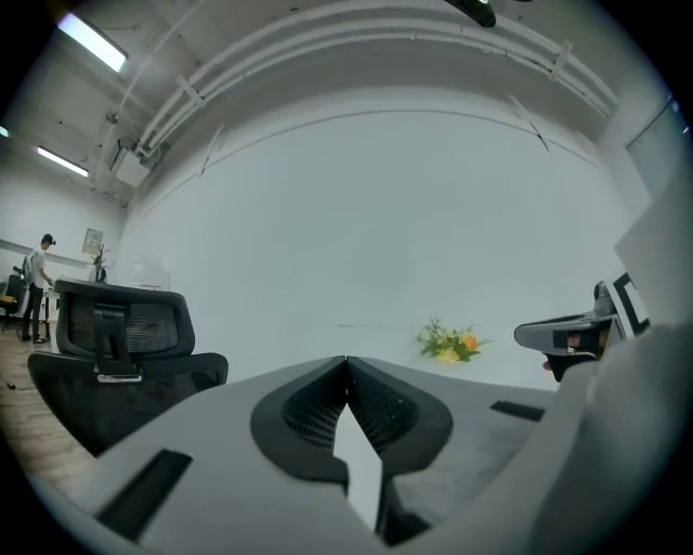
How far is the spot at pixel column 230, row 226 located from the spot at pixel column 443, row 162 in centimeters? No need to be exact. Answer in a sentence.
Measured point to point, the spot at pixel column 230, row 226 and the spot at pixel column 443, row 162 are 109 cm apart.
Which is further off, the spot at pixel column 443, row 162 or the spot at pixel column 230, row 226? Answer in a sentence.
Given the spot at pixel column 443, row 162 and the spot at pixel column 230, row 226, the farther one from the lens is the spot at pixel column 230, row 226.
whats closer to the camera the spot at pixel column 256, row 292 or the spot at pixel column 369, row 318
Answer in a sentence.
Between the spot at pixel column 369, row 318 and the spot at pixel column 256, row 292, the nearer to the camera turns out to be the spot at pixel column 369, row 318.
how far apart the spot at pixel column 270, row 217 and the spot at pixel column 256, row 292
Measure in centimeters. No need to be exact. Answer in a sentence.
Going straight from the spot at pixel column 270, row 217 to the spot at pixel column 256, row 292 covers 35 cm.
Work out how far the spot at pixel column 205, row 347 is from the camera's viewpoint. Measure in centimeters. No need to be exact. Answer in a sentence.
The spot at pixel column 205, row 347 has a depth from the camera of 68 cm.
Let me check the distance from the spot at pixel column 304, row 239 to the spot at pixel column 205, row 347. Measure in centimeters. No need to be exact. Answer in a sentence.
The distance of the spot at pixel column 304, row 239 from the spot at pixel column 205, row 347 is about 80 cm.
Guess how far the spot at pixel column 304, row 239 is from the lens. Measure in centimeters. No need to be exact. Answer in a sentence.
The spot at pixel column 304, row 239 sits 64 cm from the camera.
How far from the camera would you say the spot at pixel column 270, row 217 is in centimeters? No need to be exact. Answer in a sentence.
The camera sees the spot at pixel column 270, row 217 at a depth of 70 cm.
